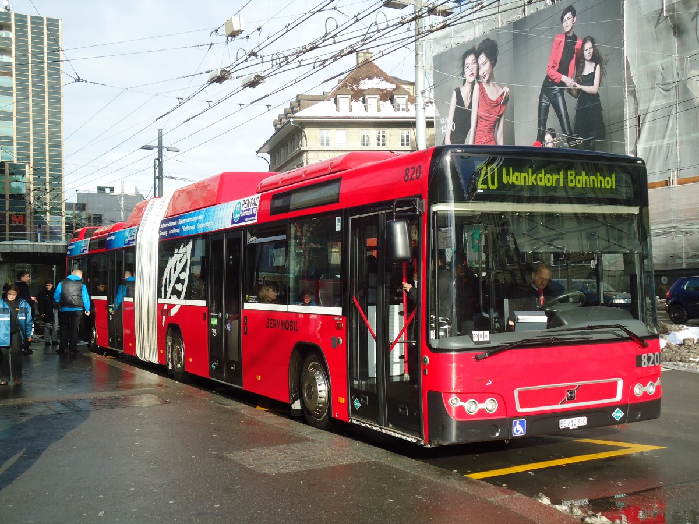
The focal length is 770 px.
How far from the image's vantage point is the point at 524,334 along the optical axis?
645 centimetres

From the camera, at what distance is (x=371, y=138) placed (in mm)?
73812

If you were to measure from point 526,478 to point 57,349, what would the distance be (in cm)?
1511

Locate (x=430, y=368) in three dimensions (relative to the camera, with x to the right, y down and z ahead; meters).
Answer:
(0.67, 0.88, 6.40)

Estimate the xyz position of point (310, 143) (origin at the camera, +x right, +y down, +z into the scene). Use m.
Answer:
(-3.72, -11.37, 74.25)

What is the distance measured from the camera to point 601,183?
275 inches

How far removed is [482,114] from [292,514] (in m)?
42.9

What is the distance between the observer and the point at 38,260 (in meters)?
44.0

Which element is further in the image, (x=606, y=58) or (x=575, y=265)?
(x=606, y=58)

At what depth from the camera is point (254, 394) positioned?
39.5 ft

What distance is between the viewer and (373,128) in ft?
242

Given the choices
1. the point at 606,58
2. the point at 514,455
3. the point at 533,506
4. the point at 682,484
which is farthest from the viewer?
the point at 606,58

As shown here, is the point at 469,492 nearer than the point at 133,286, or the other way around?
the point at 469,492

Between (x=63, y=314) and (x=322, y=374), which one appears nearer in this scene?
(x=322, y=374)

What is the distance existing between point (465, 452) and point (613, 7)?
112ft

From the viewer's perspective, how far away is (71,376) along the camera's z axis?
13109 millimetres

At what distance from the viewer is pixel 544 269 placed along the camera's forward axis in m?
6.55

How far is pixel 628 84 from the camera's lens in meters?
36.1

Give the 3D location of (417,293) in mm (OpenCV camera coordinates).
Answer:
(583, 270, 6590)

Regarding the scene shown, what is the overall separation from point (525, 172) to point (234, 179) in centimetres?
621

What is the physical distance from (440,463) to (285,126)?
236 ft

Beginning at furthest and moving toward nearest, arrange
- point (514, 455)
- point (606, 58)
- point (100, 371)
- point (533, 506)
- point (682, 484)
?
point (606, 58) > point (100, 371) > point (514, 455) > point (682, 484) > point (533, 506)

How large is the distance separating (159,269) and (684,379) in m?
9.17
